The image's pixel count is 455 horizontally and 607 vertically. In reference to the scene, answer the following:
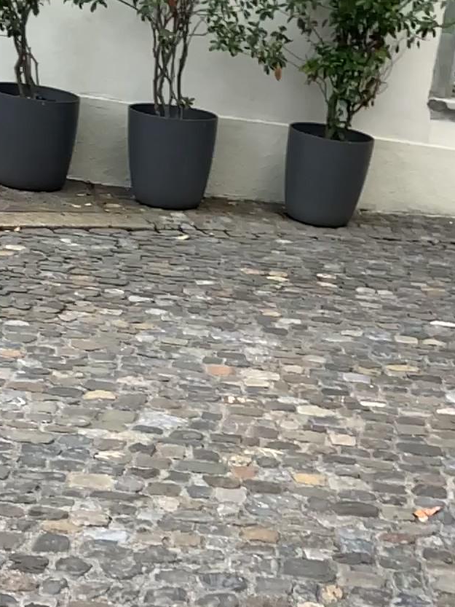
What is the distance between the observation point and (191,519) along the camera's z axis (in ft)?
10.1

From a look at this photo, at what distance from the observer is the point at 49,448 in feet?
11.3

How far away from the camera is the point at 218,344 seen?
14.9 feet

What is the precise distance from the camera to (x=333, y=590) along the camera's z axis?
2.74 m

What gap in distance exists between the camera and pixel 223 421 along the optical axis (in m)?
3.77

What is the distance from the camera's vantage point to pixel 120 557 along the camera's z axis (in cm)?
283

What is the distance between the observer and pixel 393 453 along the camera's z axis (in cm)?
362
